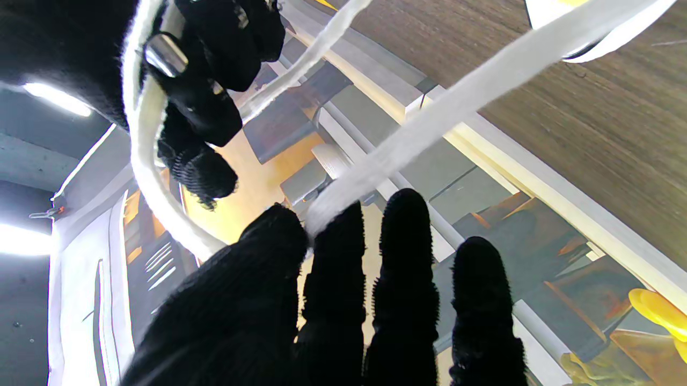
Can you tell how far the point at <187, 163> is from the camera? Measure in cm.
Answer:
around 14.8 centimeters
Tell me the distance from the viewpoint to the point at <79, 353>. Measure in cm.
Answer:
around 64.1 centimeters
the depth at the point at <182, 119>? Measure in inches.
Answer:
around 5.7 inches
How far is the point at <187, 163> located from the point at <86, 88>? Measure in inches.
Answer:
around 2.0 inches
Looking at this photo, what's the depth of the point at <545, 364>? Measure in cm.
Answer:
around 30.0 centimeters
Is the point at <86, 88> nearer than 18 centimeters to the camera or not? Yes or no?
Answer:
yes
